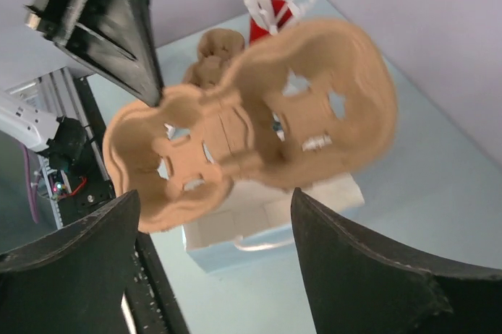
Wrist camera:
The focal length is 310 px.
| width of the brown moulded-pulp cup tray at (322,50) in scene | 8.8 cm |
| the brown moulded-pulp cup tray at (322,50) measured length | 21.0 cm |
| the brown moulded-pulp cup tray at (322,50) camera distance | 21.4 cm |
